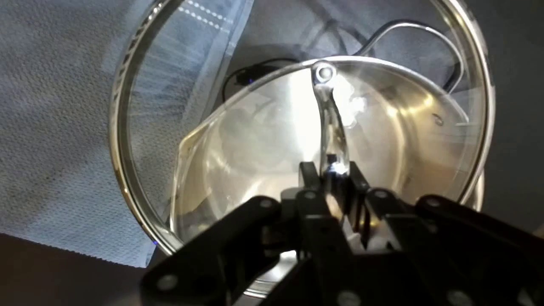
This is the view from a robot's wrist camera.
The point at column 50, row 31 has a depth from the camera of 0.272 m.
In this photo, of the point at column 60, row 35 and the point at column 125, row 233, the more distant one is the point at column 125, row 233.
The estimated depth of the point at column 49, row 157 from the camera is 0.309 m.
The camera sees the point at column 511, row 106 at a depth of 0.357 m.
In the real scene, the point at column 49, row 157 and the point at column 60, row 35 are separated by 0.118 m, point to point.
